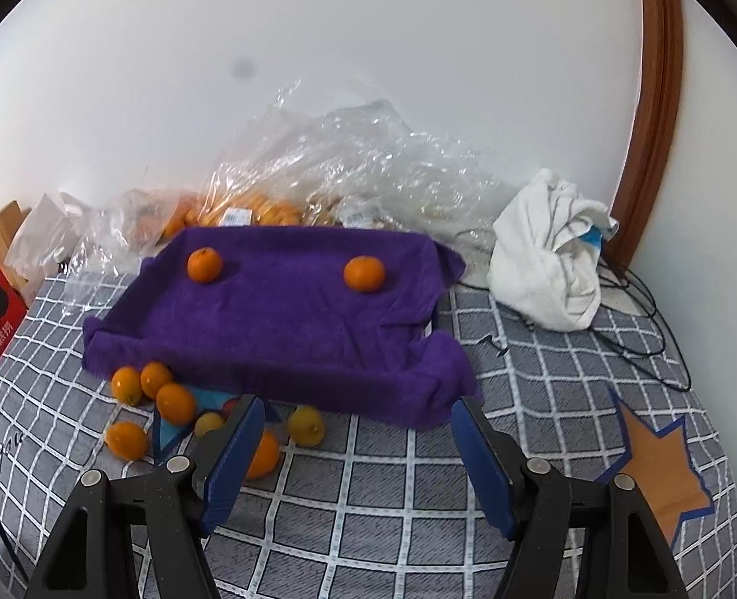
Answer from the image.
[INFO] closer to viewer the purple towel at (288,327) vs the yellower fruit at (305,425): The yellower fruit
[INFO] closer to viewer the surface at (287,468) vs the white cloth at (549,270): The surface at (287,468)
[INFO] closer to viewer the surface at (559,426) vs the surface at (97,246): The surface at (559,426)
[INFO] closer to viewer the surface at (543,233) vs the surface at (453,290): The surface at (543,233)
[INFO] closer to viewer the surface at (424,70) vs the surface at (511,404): The surface at (511,404)
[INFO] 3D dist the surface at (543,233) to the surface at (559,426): 188 millimeters
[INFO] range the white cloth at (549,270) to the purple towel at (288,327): 254 millimeters
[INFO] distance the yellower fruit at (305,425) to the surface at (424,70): 452 millimeters
